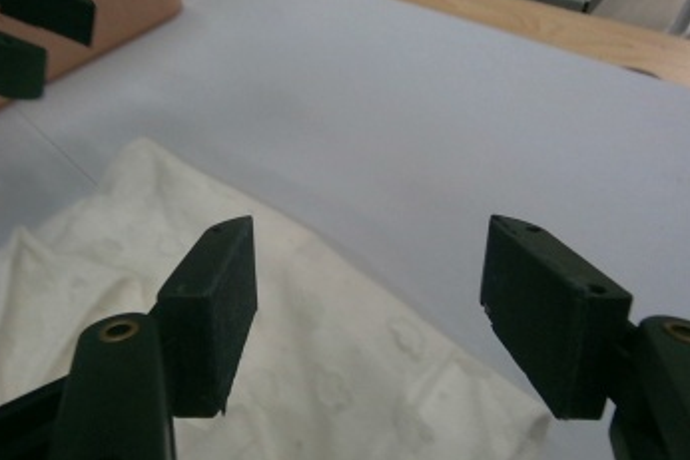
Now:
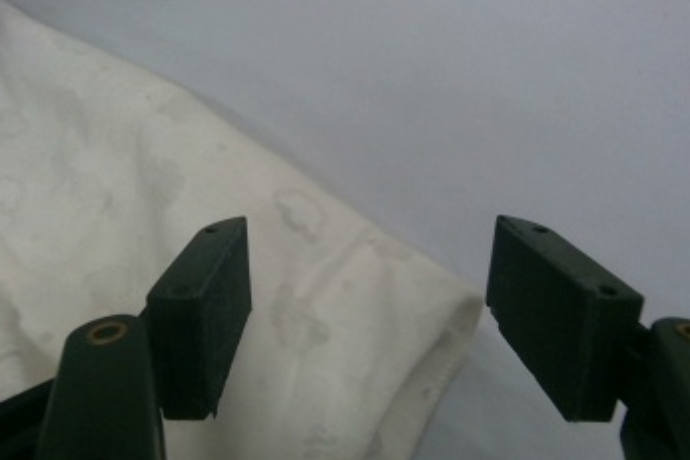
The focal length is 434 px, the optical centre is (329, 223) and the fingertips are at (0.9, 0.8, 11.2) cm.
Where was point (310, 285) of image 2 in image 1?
[418, 399]
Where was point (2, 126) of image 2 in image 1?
[163, 246]
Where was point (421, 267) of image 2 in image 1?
[499, 385]
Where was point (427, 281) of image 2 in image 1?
[505, 397]
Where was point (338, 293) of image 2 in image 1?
[436, 402]
